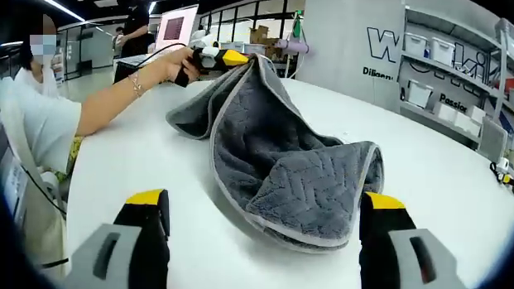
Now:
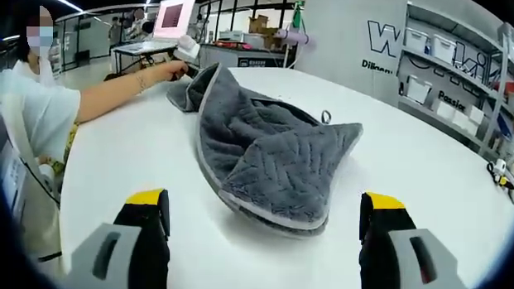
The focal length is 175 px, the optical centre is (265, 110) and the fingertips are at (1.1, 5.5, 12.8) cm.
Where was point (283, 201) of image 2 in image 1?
[312, 221]
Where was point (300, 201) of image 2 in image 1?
[327, 219]
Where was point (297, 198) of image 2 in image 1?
[324, 216]
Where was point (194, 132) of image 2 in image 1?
[207, 150]
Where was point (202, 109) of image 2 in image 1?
[216, 127]
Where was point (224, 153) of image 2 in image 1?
[239, 171]
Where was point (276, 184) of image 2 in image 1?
[304, 204]
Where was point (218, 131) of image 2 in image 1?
[234, 149]
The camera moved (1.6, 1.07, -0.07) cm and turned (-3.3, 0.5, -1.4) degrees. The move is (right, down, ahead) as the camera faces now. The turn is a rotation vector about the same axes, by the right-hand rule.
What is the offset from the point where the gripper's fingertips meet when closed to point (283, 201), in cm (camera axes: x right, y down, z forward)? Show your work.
In image 1: (312, 221)
Lens distortion: too large to triangulate
Estimated depth ≈ 14.4 cm
Right of the camera ≈ 1.6 cm
Down from the camera ≈ 8.3 cm
Offset = (right, down, depth) − fingertips = (1.6, 8.3, 14.4) − (1.1, 5.5, 12.8) = (0.5, 2.8, 1.6) cm
Between the fingers? no
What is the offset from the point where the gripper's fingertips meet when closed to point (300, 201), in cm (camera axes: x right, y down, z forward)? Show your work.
In image 1: (327, 219)
Lens distortion: too large to triangulate
Estimated depth ≈ 14.5 cm
Right of the camera ≈ 3.2 cm
Down from the camera ≈ 8.5 cm
Offset = (right, down, depth) − fingertips = (3.2, 8.5, 14.5) − (1.1, 5.5, 12.8) = (2.1, 3.0, 1.7) cm
Between the fingers? no
